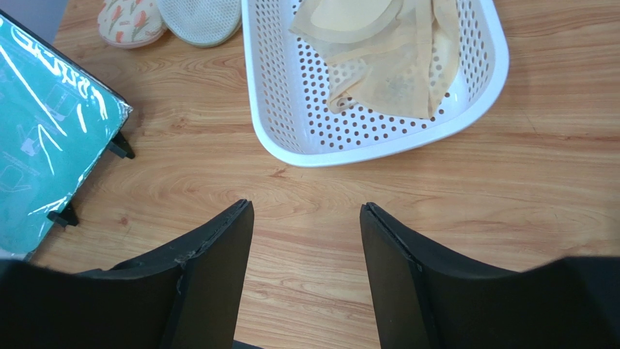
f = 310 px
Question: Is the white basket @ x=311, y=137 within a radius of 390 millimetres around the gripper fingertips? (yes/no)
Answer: Yes.

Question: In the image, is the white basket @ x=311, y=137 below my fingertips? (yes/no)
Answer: No.

